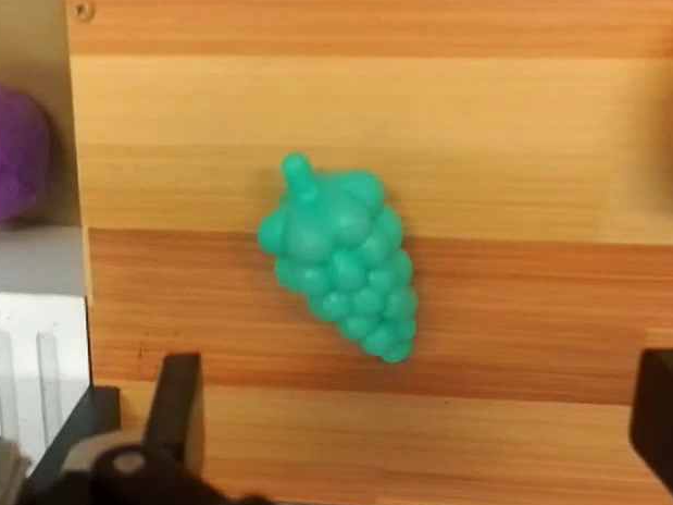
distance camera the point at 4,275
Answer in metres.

~0.316 metres

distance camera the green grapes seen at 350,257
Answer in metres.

~0.250 metres

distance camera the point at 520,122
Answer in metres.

~0.273 metres

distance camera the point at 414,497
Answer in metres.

~0.313 metres

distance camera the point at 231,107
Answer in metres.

~0.275 metres

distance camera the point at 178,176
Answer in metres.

~0.282 metres

